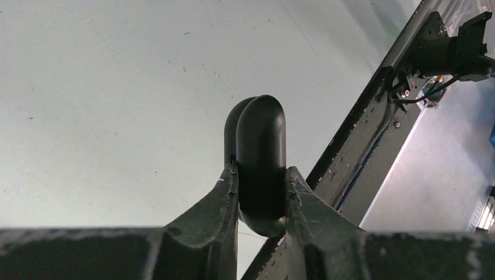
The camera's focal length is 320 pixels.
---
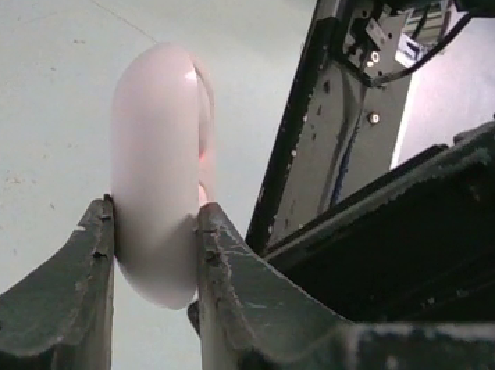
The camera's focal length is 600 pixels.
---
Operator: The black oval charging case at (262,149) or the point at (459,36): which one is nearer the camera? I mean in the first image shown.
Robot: the black oval charging case at (262,149)
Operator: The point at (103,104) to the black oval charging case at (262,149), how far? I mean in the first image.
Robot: approximately 22.1 centimetres
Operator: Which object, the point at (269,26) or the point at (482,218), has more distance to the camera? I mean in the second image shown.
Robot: the point at (269,26)
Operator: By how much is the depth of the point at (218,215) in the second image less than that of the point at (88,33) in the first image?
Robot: 15.7 centimetres
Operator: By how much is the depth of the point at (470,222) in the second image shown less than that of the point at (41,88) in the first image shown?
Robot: 14.8 centimetres
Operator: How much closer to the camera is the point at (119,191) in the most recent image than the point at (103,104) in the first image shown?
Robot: 16.3 centimetres
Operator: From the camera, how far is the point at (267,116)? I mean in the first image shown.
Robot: approximately 13.8 centimetres
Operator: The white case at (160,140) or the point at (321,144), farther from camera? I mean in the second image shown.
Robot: the point at (321,144)
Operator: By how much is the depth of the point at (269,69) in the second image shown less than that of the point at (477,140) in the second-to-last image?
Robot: 21.1 centimetres
